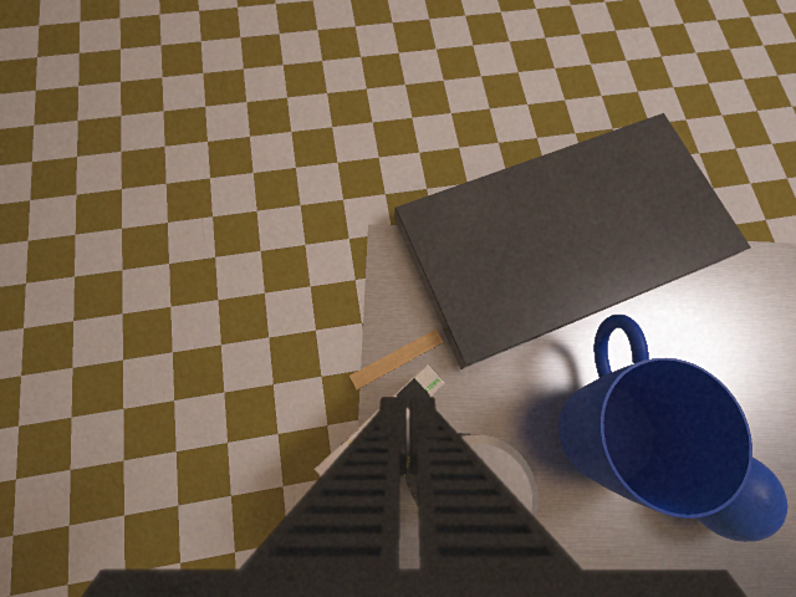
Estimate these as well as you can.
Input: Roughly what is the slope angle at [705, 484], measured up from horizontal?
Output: 86°
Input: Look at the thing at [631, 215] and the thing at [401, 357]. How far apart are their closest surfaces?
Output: 0.004 metres
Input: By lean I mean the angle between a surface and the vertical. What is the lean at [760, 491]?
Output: 79°
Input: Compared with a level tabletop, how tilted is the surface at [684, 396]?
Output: 85°
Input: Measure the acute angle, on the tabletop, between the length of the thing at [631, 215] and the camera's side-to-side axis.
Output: 22°
